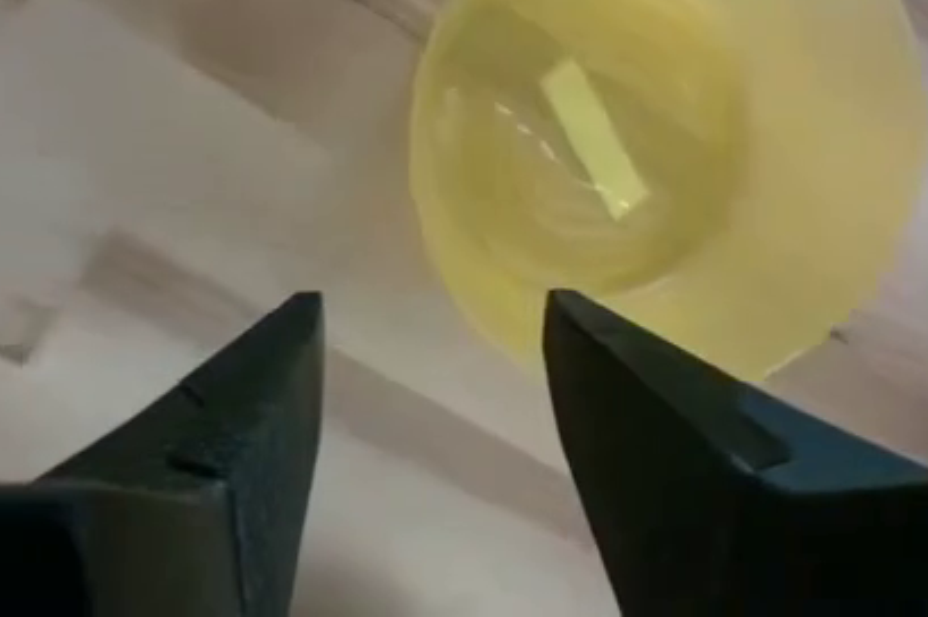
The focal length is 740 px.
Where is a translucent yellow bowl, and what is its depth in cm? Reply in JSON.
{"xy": [672, 107], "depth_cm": 19.6}
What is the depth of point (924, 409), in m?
0.217
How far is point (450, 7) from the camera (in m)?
0.188
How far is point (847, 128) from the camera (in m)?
0.202
